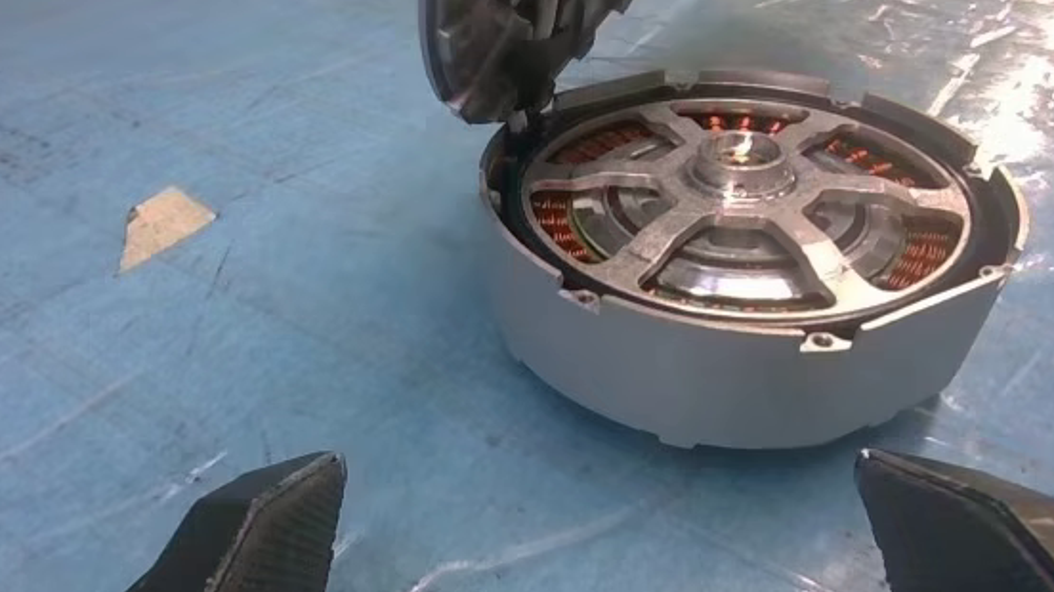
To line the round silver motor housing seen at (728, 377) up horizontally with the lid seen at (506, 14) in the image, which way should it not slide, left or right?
right
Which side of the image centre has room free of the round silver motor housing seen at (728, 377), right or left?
left
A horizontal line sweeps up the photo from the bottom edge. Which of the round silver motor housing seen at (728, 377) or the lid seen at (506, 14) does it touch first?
the round silver motor housing
